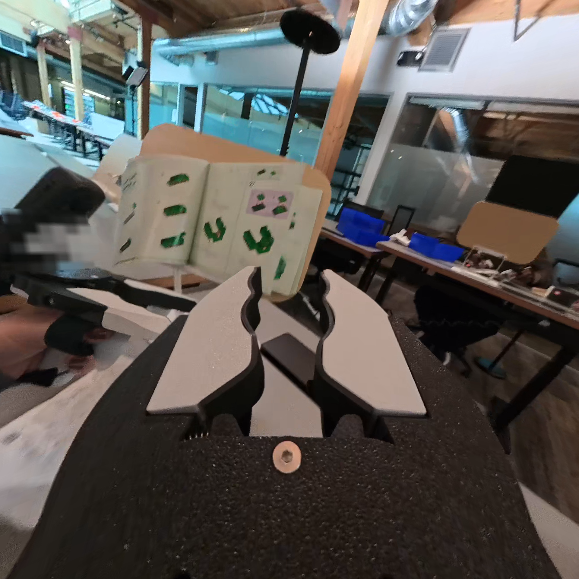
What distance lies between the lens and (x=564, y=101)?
93.71 inches

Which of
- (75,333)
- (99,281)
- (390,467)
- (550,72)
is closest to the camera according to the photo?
(390,467)

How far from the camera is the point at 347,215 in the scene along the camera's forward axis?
6.317ft

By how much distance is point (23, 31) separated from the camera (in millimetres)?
4514

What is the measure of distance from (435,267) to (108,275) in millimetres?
1499

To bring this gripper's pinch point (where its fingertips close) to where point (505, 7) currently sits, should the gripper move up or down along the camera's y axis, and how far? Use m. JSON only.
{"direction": "up", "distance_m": 2.855}

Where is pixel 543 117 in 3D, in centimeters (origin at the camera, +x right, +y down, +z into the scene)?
(272.7, -185.2, 261.0)

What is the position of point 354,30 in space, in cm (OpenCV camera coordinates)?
(60.3, -240.7, 225.3)

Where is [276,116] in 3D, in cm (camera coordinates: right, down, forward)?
(-27.3, -352.2, 493.8)

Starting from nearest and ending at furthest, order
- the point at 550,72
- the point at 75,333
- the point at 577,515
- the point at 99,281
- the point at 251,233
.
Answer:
the point at 75,333, the point at 99,281, the point at 251,233, the point at 577,515, the point at 550,72

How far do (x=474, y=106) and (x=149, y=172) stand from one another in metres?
4.004

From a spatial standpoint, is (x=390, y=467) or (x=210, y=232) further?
(x=210, y=232)

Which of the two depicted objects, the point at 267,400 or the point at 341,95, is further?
the point at 341,95

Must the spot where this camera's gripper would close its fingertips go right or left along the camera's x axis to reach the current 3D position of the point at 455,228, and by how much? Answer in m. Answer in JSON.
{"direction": "right", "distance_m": 2.149}

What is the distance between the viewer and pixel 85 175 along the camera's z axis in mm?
1386

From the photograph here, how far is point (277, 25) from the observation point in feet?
10.490

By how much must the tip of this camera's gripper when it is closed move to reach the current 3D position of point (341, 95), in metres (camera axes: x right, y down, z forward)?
(0.520, -1.933, 2.285)

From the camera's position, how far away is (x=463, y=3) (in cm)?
265.2

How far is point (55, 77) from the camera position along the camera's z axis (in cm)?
498.2

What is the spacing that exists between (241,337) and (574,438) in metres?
2.711

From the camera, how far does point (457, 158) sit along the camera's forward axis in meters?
3.026

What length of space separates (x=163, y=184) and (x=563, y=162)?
1.424m

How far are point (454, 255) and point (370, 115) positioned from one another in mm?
3157

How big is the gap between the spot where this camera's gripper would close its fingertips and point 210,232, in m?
0.306

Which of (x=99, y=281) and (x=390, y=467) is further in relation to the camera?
(x=99, y=281)

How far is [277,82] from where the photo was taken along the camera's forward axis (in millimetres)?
4310

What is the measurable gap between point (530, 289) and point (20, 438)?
2129 mm
